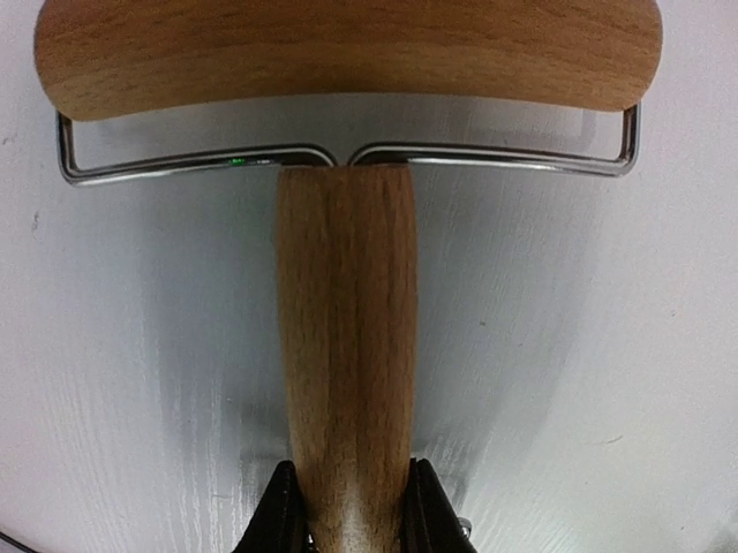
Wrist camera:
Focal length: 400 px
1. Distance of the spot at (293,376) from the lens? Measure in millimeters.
68 mm, roughly.
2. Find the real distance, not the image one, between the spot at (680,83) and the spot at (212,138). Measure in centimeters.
The distance is about 12.0 cm.
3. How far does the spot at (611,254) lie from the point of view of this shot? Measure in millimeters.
Somewhere near 88 mm.
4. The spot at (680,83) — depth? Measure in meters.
Depth: 0.074 m.
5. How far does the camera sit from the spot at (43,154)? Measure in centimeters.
About 7.5 cm from the camera.
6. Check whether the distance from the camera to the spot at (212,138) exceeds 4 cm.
yep
